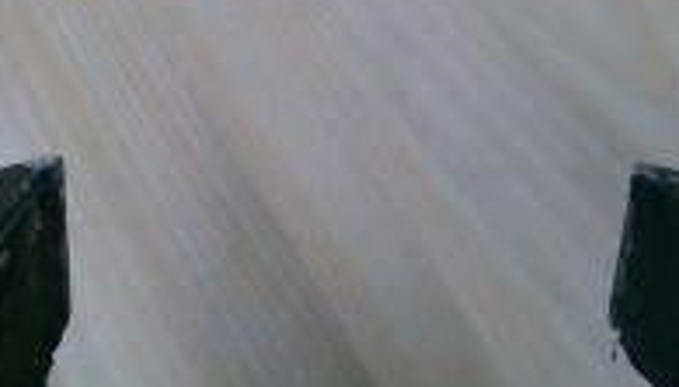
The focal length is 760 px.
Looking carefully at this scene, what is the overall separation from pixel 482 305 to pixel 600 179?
3.5cm

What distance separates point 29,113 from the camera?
0.159m

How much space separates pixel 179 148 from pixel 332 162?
32mm

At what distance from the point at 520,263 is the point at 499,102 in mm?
33

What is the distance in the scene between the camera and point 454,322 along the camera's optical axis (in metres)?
0.147

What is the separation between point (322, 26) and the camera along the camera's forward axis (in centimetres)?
16.4

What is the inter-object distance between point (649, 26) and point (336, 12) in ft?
0.215

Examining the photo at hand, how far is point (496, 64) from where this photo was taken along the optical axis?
0.161 metres

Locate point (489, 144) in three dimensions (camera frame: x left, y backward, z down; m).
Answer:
(-0.030, -0.156, -0.010)

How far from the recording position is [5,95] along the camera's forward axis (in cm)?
16.0

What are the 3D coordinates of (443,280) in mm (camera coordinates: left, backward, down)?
(-20, -149, 17)

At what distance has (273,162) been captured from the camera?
15.6 centimetres

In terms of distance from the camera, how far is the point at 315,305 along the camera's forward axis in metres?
0.148

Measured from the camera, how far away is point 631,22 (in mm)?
163

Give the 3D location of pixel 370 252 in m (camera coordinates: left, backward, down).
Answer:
(-0.006, -0.151, 0.011)

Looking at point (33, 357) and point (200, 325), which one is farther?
point (200, 325)

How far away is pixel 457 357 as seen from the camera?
0.477ft

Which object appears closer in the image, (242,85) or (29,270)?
(29,270)

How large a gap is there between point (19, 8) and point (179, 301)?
0.078 m

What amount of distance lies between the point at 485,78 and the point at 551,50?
1.5 cm

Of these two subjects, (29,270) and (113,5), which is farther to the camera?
(113,5)
